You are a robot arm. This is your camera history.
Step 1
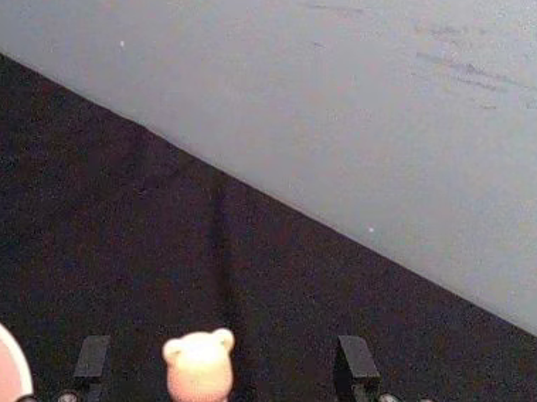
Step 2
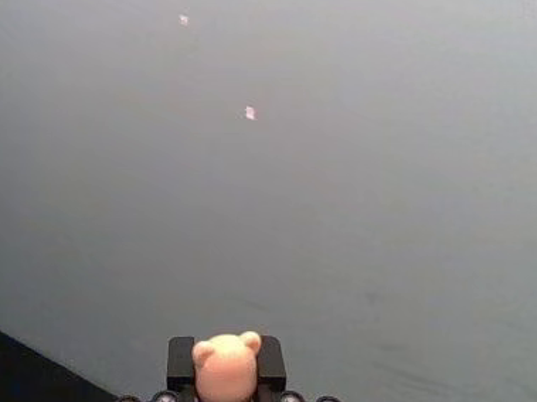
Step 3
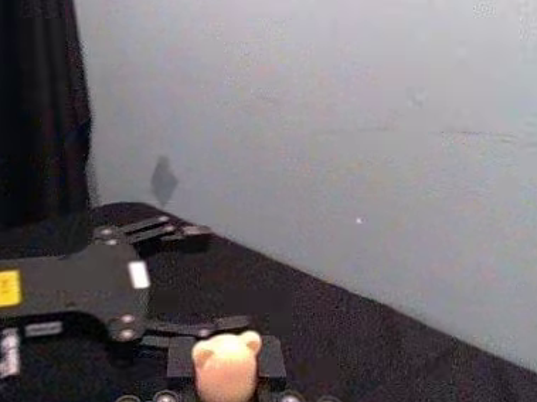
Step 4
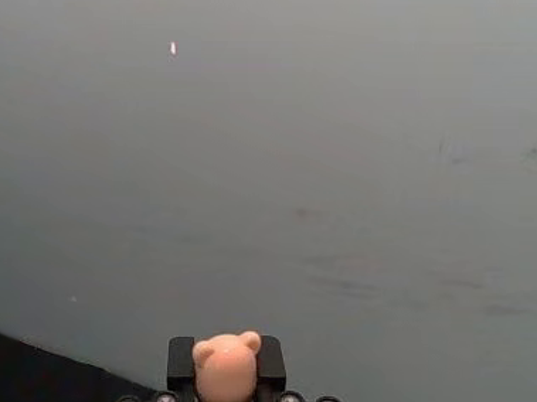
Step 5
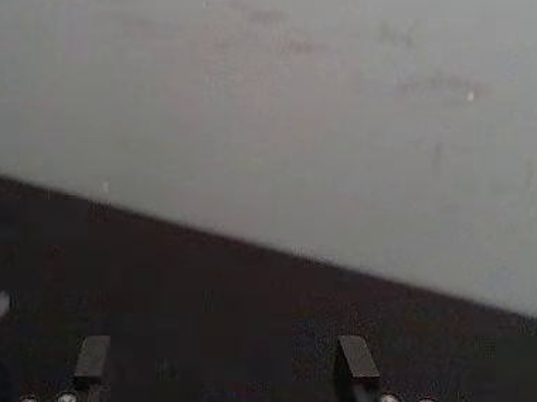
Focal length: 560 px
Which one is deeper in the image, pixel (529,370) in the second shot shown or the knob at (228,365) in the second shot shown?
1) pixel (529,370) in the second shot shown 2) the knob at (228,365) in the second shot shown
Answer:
1)
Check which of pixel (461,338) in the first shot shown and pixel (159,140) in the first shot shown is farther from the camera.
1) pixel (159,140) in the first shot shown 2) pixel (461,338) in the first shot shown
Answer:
1)
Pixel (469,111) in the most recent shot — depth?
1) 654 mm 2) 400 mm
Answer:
2)
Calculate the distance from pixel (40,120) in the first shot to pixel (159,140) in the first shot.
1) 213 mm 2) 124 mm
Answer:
2)
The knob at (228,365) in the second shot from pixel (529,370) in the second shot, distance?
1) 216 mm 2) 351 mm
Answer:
2)
